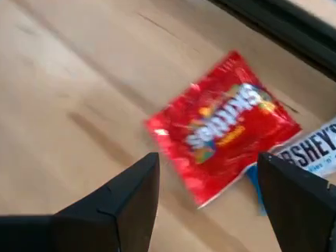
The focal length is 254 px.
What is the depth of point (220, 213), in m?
0.174
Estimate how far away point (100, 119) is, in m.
0.201
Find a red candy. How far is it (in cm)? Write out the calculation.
Location: (224, 127)
Opposite edges: (174, 162), (267, 90)
Apparent size = √((267 − 174)² + (162 − 90)²) = 118 px
Physical size ≈ 8.1 cm
Distance from the camera = focal length × physical size / apparent size = 254 × 8.1 / 118 = 17.4 cm
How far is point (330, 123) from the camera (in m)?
0.155
